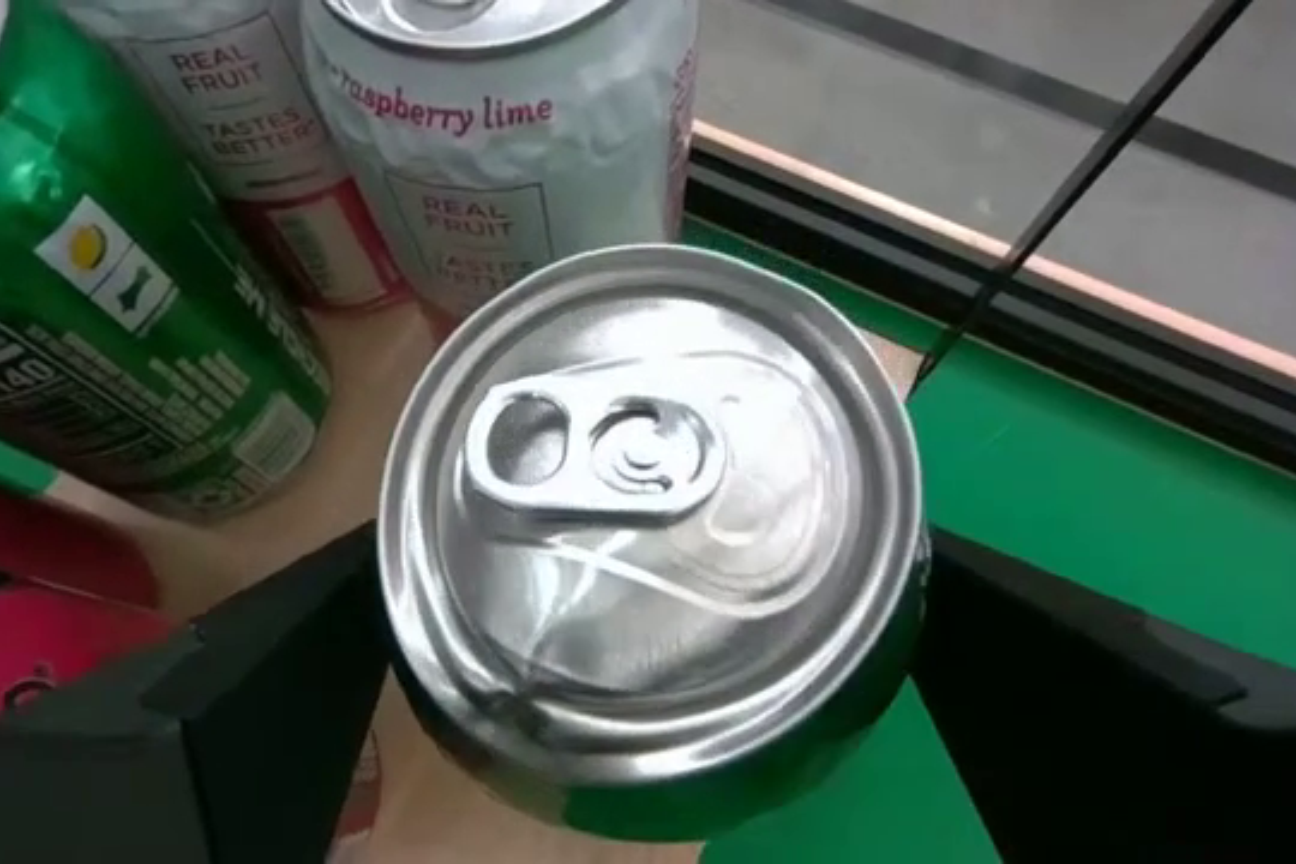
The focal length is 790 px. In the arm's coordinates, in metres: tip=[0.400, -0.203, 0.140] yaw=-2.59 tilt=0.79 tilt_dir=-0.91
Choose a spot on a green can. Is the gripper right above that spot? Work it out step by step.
Green can: pixel (649, 610)
Where the gripper would land: (659, 561)
Gap right in the image ≈ -0.001 m
Gap up in the image ≈ -0.013 m
Image right, in the arm's axes = (cos(yaw), sin(yaw)) = (cos(-2.59), sin(-2.59)) = (-0.852, -0.524)
Image up, in the arm's axes = (-sin(yaw), cos(yaw)) = (0.524, -0.852)
Move = gap right × image right + gap up × image up = -0.001 × (-0.852, -0.524) + (-0.013) × (0.524, -0.852) = (-0.006, 0.012) m
New position = tip + move = (0.400, -0.203) + (-0.006, 0.012) = (0.394, -0.191) m
Distance to move = √((-0.006)² + 0.012²) = 0.013 m
Lined up (within 0.02 m)? 0.013 < 0.02, so yes
